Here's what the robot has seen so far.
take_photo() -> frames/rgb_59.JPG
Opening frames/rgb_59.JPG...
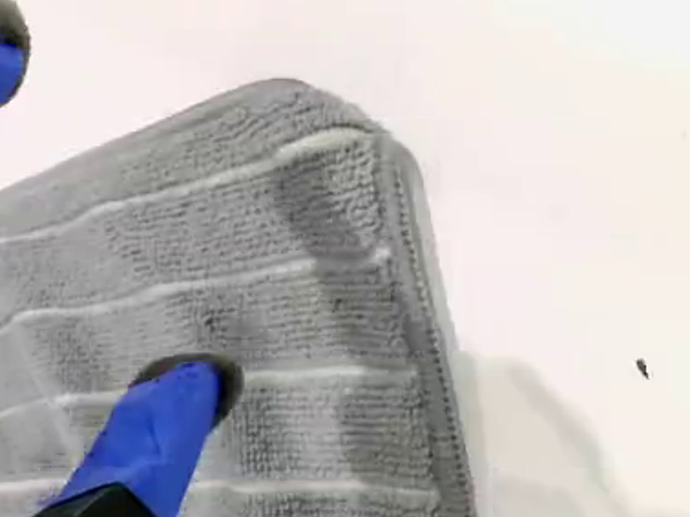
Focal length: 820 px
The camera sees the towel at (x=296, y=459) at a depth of 16 cm.
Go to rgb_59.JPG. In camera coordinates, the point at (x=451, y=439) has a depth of 15 cm.
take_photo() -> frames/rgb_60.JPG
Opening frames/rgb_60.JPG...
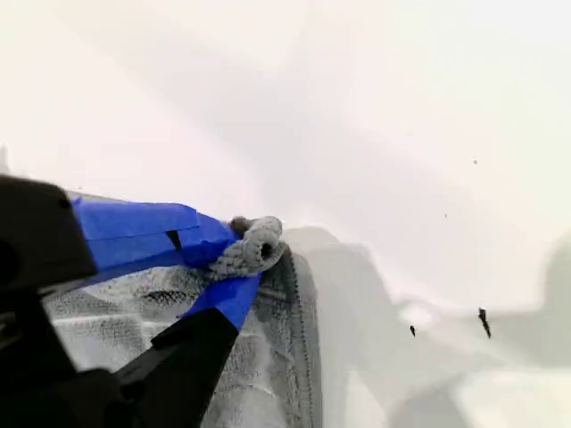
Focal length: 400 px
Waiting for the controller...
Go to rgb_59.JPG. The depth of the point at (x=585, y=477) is 14 cm.
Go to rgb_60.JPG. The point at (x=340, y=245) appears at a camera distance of 13 cm.
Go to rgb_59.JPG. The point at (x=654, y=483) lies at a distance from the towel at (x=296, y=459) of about 6 cm.
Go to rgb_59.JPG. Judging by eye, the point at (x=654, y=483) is 14 cm from the camera.
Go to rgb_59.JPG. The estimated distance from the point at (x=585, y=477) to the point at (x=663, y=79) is 6 cm.
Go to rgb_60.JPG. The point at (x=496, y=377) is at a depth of 11 cm.
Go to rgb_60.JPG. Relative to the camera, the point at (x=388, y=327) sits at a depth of 13 cm.
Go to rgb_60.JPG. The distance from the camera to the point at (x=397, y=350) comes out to 13 cm.
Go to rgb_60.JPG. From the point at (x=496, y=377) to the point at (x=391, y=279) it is 4 cm.
